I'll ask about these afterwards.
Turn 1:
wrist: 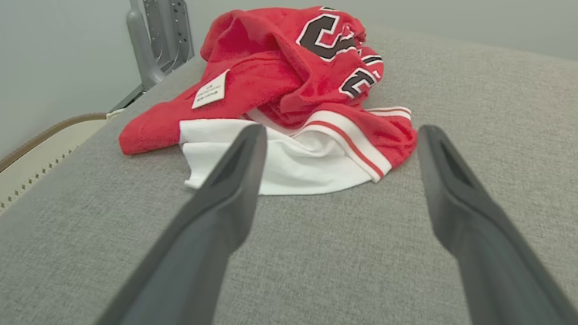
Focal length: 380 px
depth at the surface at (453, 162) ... 8cm
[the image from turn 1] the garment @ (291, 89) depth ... 27cm
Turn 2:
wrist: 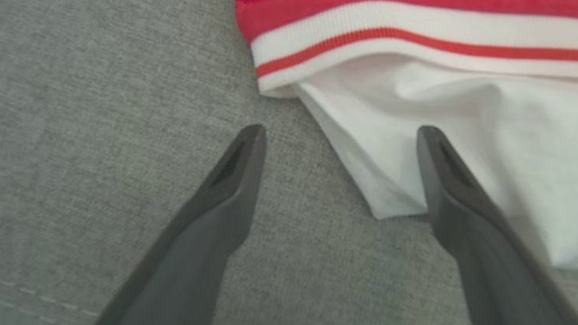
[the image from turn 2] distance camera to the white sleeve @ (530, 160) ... 9cm
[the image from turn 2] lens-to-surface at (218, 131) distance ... 12cm
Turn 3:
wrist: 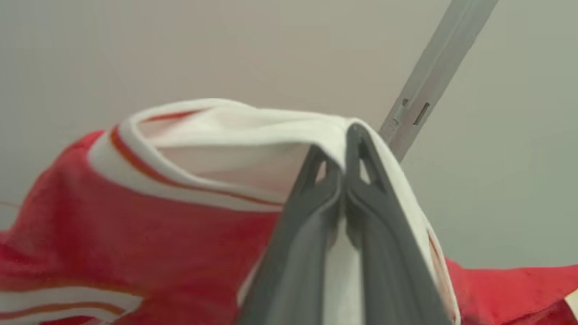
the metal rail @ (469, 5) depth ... 40cm
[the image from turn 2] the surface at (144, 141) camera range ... 12cm
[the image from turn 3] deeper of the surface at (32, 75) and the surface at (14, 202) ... the surface at (14, 202)
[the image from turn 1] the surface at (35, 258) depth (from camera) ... 24cm
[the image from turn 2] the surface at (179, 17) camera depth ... 12cm
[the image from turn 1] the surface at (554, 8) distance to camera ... 64cm
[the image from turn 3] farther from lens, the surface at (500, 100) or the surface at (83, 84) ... the surface at (500, 100)
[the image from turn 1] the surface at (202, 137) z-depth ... 26cm
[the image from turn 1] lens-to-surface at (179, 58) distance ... 100cm
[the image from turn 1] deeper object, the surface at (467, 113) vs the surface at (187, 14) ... the surface at (187, 14)
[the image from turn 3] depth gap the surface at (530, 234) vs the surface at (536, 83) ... 22cm
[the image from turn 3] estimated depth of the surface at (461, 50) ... 44cm
